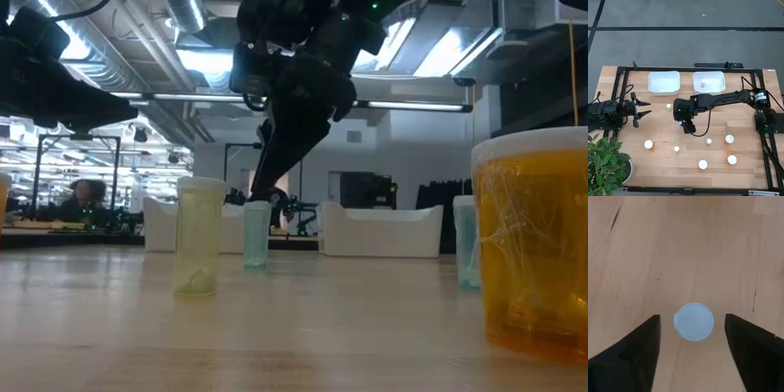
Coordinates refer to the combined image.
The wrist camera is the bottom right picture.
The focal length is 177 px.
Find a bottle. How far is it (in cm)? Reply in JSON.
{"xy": [693, 321], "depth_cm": 11.7}
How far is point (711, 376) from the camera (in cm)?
17.2
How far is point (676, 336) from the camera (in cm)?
17.6
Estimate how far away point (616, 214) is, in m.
0.19
